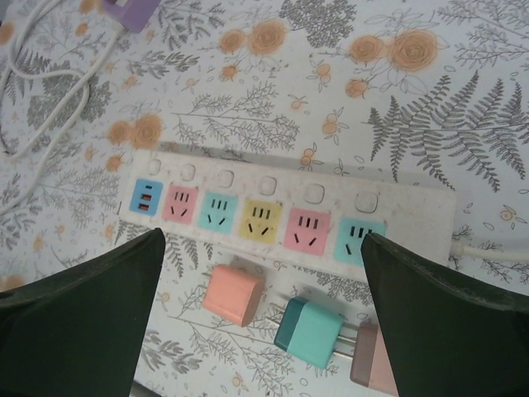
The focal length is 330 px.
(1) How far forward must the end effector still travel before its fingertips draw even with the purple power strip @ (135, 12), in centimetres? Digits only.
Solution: 34.7
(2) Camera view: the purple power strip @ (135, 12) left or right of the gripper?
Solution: left
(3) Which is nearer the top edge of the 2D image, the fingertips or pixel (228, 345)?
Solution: The fingertips.
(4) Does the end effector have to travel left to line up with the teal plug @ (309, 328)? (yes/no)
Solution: No.
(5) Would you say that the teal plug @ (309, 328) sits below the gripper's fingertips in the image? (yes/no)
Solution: Yes.
